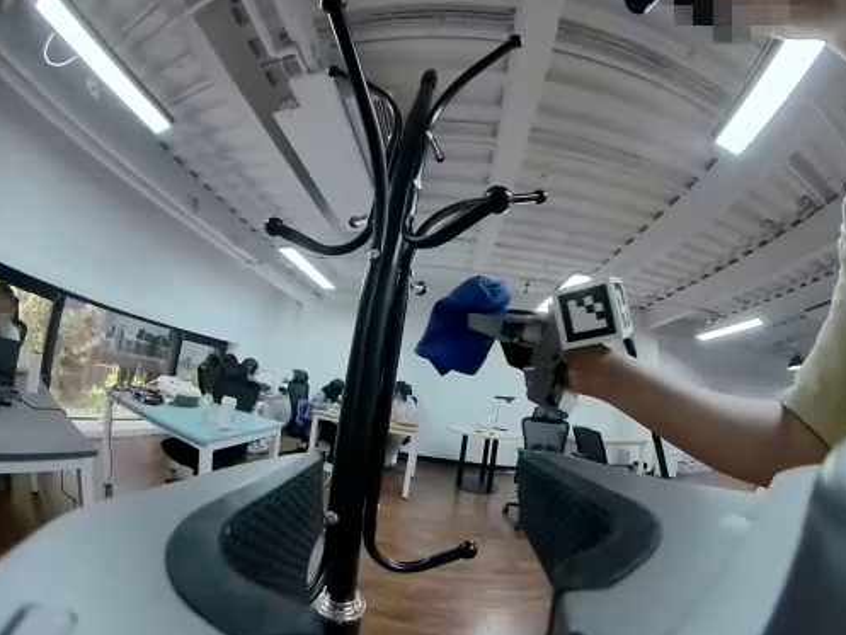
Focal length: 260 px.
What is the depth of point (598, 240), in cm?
243.0
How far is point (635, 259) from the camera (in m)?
2.26
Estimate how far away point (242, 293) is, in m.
3.54
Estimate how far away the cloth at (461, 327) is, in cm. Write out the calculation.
Real size ≈ 14.3 cm
Edges: (441, 374), (484, 278)
Size in the image = √((484 − 441)² + (374 − 278)²) = 105 px
Depth = focal length × real size ÷ size in the image = 260 × 14.3 ÷ 105 = 35.4 cm
